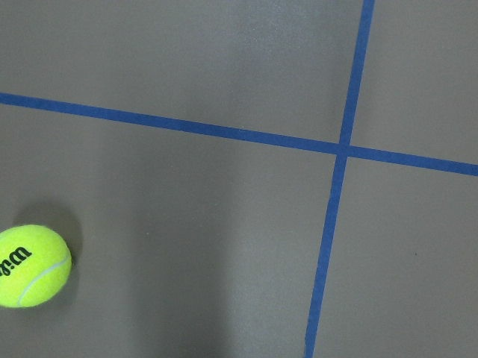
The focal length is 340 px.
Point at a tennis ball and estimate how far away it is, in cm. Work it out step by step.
Position in the image: (35, 256)
Endpoints: (35, 225), (35, 305)
Apparent size = 305 − 225 = 80 px
True size ≈ 6.5 cm
Depth = focal length × true size / apparent size = 340 × 6.5 / 80 = 27.6 cm
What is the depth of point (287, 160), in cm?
31.8
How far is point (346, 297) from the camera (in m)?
0.322
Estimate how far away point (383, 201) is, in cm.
31.6
